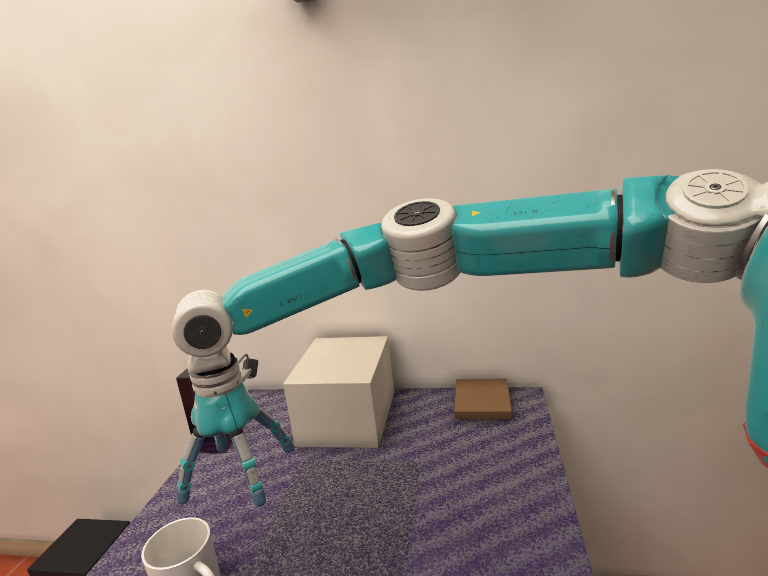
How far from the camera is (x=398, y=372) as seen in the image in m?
1.200

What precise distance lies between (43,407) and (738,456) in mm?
1835

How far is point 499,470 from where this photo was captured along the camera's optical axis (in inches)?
35.14

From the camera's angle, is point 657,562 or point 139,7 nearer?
point 139,7

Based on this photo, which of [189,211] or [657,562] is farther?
[657,562]

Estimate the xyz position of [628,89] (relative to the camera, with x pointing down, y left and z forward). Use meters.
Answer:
(-0.376, -0.463, 0.926)

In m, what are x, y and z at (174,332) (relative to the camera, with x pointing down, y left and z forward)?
(0.051, 0.238, 0.556)

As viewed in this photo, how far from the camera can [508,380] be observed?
1159 mm

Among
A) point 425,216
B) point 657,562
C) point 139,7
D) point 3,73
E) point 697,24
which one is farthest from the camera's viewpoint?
point 657,562

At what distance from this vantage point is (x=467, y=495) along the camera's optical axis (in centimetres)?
84.1

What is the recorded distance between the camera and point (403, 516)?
2.657 feet

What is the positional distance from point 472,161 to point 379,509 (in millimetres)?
691

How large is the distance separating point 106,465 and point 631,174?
1598 millimetres

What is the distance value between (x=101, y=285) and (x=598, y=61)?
125.3cm

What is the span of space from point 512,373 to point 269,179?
0.716 m

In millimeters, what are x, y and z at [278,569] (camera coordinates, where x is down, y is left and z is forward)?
(423, 159, 735)

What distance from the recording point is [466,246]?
582 mm

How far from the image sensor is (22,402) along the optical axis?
4.710 feet

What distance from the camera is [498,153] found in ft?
3.282

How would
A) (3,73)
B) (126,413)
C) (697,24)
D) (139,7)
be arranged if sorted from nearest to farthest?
1. (697,24)
2. (139,7)
3. (3,73)
4. (126,413)

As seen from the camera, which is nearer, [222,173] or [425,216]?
[425,216]

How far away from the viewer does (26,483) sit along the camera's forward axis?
1543 mm

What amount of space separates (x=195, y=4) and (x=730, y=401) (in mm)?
1428
